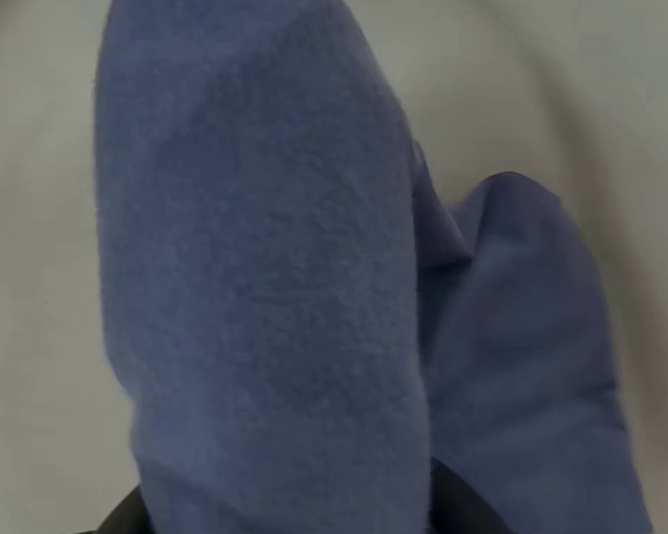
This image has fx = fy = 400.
Prompt: depth of the spot at x=473, y=128
[centimeters] Format: JSON
Response: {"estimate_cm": 20.0}

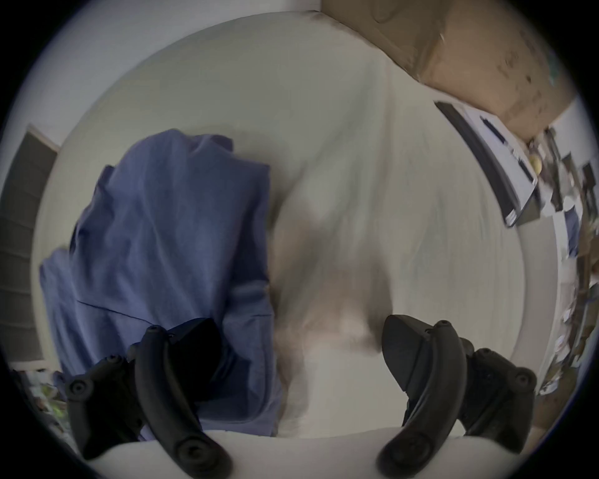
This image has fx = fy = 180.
Prompt: depth of the shirt @ x=169, y=233
[centimeters] Format: JSON
Response: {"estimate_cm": 8.1}

